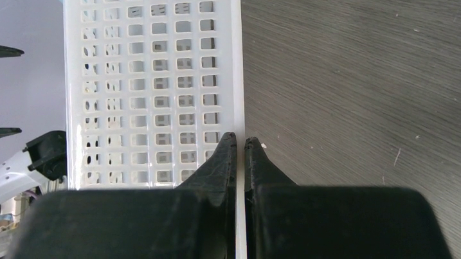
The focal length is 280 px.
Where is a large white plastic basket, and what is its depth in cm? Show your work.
Pixel: (152, 1)
Endpoints: (66, 70), (241, 65)
Apparent size = √((241 - 66)² + (70 - 65)²) = 175 px
Real size ≈ 10.1 cm
Depth = focal length · real size / apparent size = 280 · 10.1 / 175 = 16.2 cm
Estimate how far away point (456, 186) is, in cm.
22.1
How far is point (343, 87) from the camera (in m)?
0.279
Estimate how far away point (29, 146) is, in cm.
52.0
